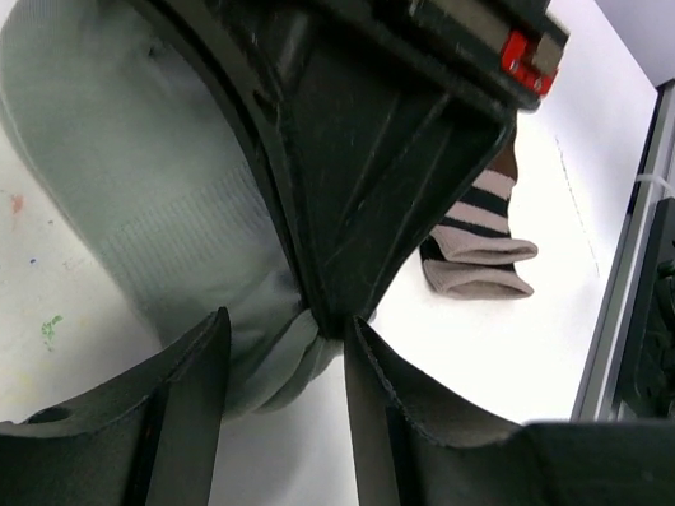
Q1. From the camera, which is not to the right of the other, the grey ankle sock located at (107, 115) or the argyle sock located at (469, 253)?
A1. the grey ankle sock

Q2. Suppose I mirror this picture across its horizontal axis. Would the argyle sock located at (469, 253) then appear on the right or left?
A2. right

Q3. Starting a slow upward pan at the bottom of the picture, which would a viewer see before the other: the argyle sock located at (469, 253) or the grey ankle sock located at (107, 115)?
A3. the argyle sock

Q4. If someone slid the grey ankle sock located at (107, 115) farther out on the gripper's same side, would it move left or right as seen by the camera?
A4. left

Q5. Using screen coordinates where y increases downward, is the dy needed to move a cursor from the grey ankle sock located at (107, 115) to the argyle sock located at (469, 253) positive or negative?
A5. positive

